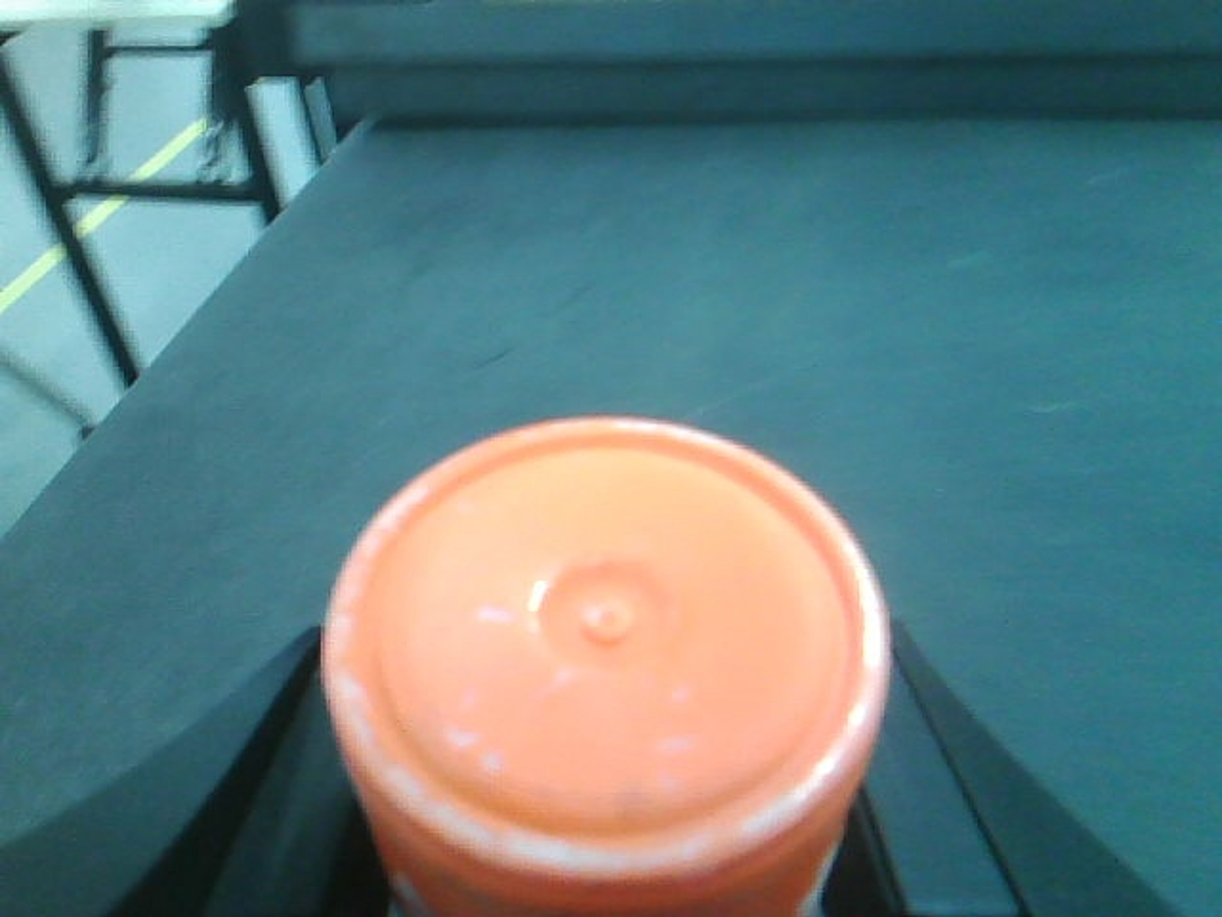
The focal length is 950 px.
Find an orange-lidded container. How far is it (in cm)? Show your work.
Position in the image: (604, 644)
Opposite edges: (323, 667), (886, 667)
Size in pixels = 886 - 323 = 563 px
Real size ≈ 4.9 cm
Depth = focal length * real size / size in pixels = 950 * 4.9 / 563 = 8.3 cm
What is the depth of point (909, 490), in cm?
37.2
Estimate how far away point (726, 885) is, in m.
0.073
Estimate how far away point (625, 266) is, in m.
0.522
